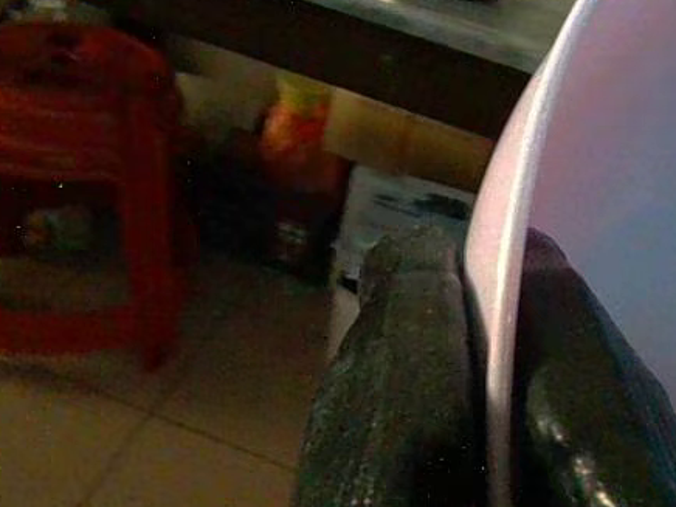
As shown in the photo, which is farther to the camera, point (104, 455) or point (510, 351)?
point (104, 455)

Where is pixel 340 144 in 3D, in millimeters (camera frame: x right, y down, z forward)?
(6, -205, 1177)

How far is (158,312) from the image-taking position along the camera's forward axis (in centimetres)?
105.9

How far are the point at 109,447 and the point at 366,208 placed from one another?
0.55 meters

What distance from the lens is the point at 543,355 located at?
0.204 ft

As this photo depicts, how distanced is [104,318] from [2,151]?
291 millimetres

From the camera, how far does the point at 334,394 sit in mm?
63

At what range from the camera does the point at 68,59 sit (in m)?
0.92

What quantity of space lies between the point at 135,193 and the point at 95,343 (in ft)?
0.89

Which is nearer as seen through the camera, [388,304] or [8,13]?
[388,304]

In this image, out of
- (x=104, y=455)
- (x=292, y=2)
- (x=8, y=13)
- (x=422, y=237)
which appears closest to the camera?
(x=422, y=237)

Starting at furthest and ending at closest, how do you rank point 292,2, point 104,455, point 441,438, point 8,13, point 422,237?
point 8,13, point 104,455, point 292,2, point 422,237, point 441,438

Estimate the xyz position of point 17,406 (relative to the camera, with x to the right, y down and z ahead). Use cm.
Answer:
(-47.8, 22.9, 100.3)

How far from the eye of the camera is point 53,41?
94.4 cm

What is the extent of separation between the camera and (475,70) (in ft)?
1.70

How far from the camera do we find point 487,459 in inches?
2.46

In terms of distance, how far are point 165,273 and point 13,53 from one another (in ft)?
1.24

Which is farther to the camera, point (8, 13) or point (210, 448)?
point (8, 13)

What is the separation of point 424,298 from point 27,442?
1.04m

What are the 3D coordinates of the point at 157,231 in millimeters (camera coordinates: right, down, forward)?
(-269, -34, 971)

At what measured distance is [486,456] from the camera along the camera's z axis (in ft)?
0.21

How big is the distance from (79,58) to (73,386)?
1.664ft

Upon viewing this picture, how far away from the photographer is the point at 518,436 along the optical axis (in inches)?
2.39
